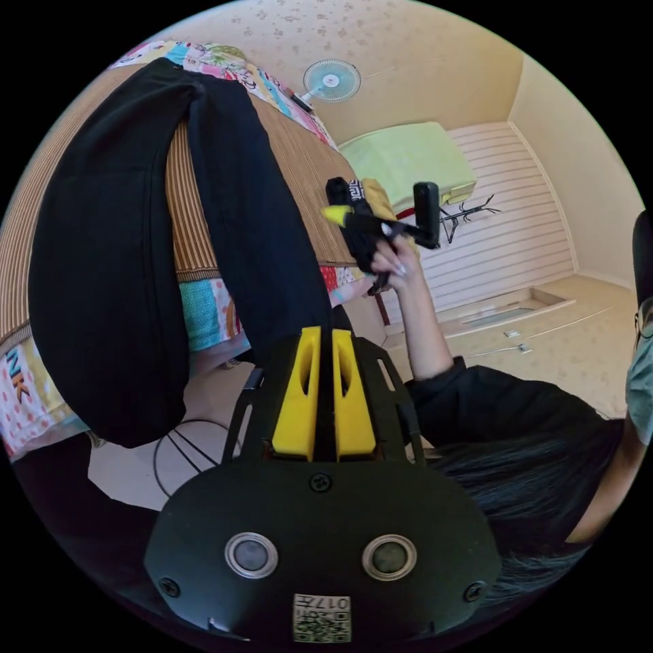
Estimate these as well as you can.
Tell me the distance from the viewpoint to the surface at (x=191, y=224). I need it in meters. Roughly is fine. I'd say 0.23 m.
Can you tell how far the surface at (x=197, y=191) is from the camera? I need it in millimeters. 240 mm.
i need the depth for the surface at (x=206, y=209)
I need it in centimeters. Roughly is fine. The camera is 25 cm from the surface at (x=206, y=209).
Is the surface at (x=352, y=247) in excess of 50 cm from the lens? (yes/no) yes
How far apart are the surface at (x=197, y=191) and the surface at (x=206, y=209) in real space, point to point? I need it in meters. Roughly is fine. ~0.06 m
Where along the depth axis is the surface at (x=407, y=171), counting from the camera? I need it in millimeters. It's about 1790 mm away.
